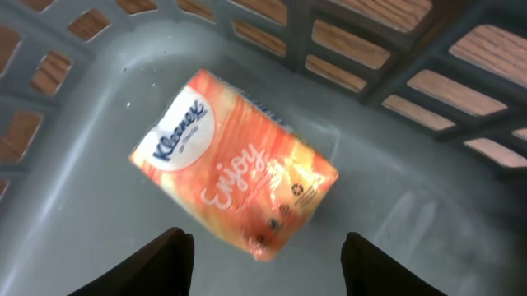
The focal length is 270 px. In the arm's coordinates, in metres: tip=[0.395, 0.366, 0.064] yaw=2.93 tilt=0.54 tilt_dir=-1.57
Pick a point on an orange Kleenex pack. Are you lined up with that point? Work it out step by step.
Orange Kleenex pack: pixel (239, 171)
Going straight down, the gripper lands at: (265, 235)
Offset right in the image: about -0.012 m
Offset up in the image: about 0.025 m
Image right, in the arm's axes = (cos(yaw), sin(yaw)) = (cos(2.93), sin(2.93)) = (-0.978, 0.210)
Image up, in the arm's axes = (-sin(yaw), cos(yaw)) = (-0.210, -0.978)
Move = offset right * image right + offset up * image up = -0.012 * (-0.978, 0.210) + 0.025 * (-0.210, -0.978) = (0.006, -0.027) m
New position = tip + move = (0.395, 0.366) + (0.006, -0.027) = (0.401, 0.339) m
Distance to move = sqrt(0.006^2 + (-0.027)^2) = 0.028 m
Lined up (within 0.02 m)? 0.028 >= 0.02, so no
